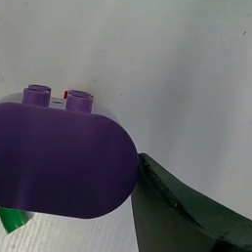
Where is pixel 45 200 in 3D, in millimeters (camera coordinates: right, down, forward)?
(-28, 26, 133)

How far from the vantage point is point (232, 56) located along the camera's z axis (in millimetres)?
336

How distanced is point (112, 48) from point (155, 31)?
3.9 cm

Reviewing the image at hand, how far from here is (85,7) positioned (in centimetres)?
32.8

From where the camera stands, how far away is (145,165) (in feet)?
0.43

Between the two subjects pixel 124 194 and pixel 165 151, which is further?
pixel 165 151

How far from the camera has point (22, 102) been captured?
131mm

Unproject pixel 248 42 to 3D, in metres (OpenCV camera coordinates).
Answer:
(0.102, -0.071, 0.338)

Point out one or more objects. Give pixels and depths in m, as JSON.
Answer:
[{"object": "purple brick", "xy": [48, 160], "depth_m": 0.129}]

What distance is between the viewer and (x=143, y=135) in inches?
12.75

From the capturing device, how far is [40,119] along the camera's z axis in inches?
4.99

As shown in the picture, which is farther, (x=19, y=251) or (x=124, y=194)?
(x=19, y=251)

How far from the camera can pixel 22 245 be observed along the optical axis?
0.31 meters

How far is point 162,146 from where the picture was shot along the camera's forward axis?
32.4cm

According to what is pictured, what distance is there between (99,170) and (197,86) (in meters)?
0.21

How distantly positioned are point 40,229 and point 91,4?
0.20m

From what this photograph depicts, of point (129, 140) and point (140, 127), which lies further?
point (140, 127)
